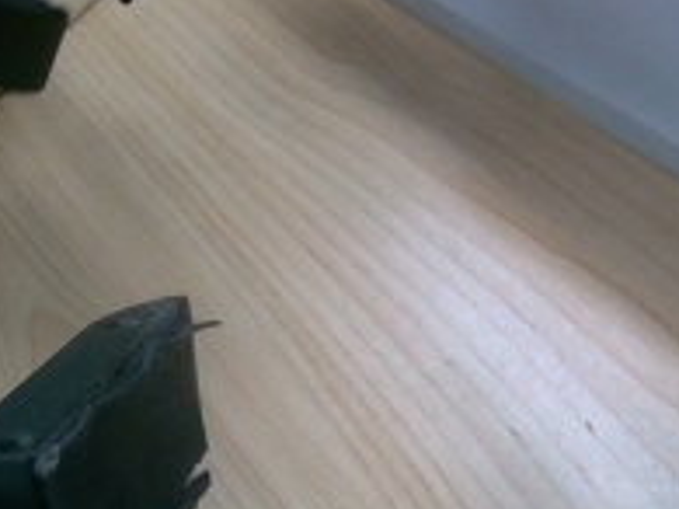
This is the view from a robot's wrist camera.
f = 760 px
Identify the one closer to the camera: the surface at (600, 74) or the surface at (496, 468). The surface at (496, 468).
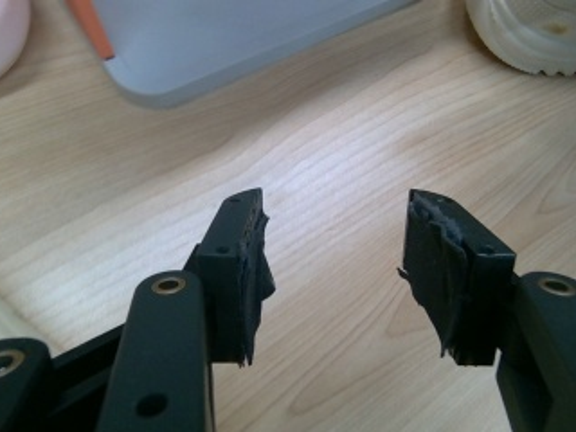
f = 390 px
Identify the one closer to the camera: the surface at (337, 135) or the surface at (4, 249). The surface at (4, 249).
